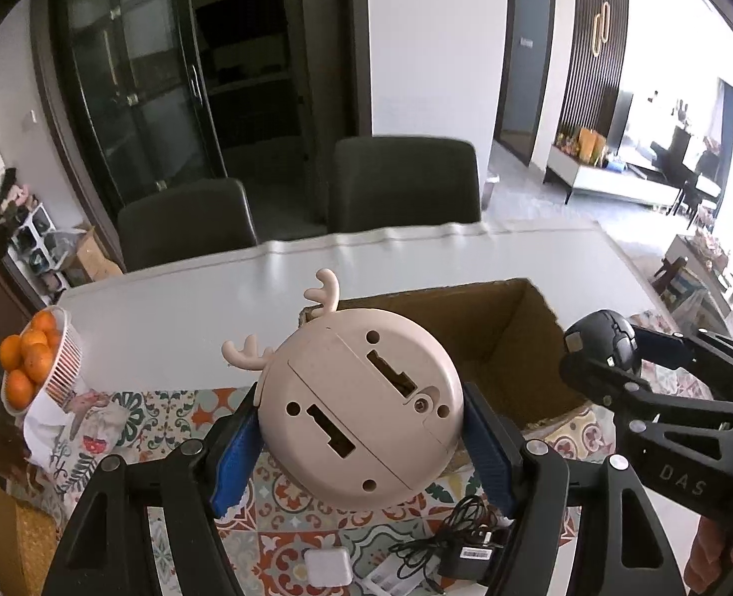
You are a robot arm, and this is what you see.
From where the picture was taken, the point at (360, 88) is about 104.2 cm away.
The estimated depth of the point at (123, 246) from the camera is 57.2 cm.
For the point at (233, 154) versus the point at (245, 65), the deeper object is the point at (233, 154).
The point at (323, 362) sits 9.1 cm from the camera.
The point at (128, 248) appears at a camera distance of 57.5 cm.
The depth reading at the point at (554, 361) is 24.9 cm.
